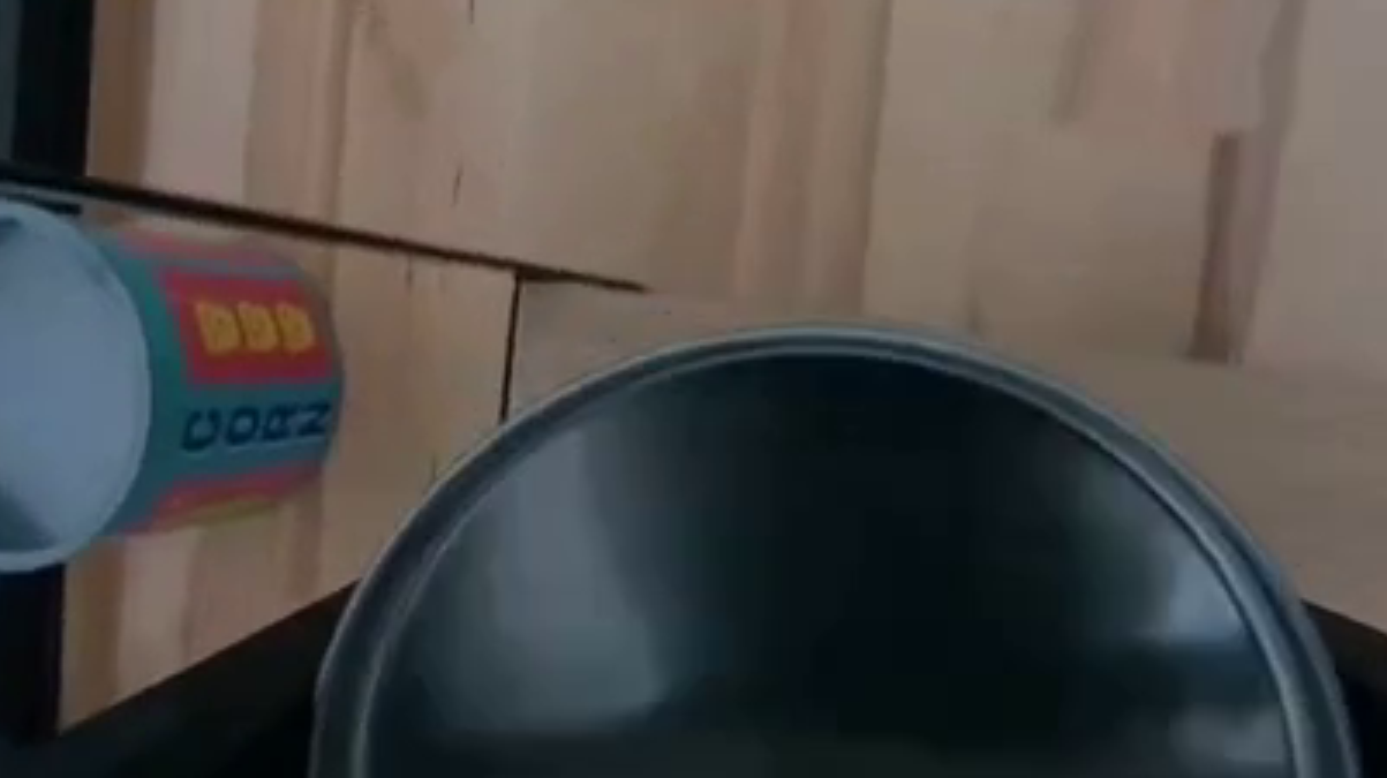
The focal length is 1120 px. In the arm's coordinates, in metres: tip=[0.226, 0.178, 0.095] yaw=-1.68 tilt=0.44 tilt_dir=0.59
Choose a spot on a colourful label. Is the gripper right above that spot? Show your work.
Colourful label: pixel (257, 368)
Going straight down, the gripper lands at: (837, 617)
Error right in the picture ≈ -0.129 m
Error up in the picture ≈ 0.029 m
Picture right, in the arm's axes = (cos(yaw), sin(yaw)) = (cos(-1.68), sin(-1.68)) = (-0.109, -0.994)
Picture up, in the arm's axes = (-sin(yaw), cos(yaw)) = (0.994, -0.109)
Move = error right · picture right + error up · picture up = -0.129 · (-0.109, -0.994) + 0.029 · (0.994, -0.109) = (0.043, 0.125) m
Target = tip + move = (0.226, 0.178) + (0.043, 0.125) = (0.269, 0.303) m
Length of the move = √(0.043² + 0.125²) = 0.132 m
Lined up (within 0.02 m)? 0.132 ≥ 0.02, so no
